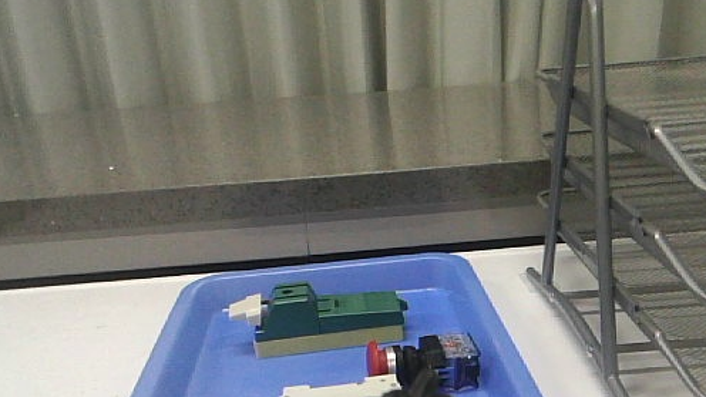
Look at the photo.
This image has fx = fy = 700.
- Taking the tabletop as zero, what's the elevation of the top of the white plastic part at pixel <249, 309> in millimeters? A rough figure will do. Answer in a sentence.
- Its top is 43 millimeters up.
